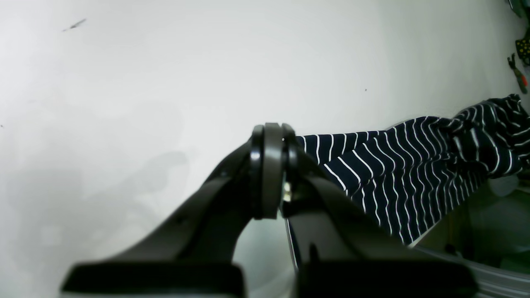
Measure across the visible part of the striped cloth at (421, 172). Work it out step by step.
True size ≈ 21.0 cm
Edges: (411, 119), (432, 226)
Size in pixels = sqrt((432 - 411)^2 + (226 - 119)^2) = 109 px
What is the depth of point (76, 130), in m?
0.183
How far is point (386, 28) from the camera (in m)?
0.390
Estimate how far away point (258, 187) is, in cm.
9.9
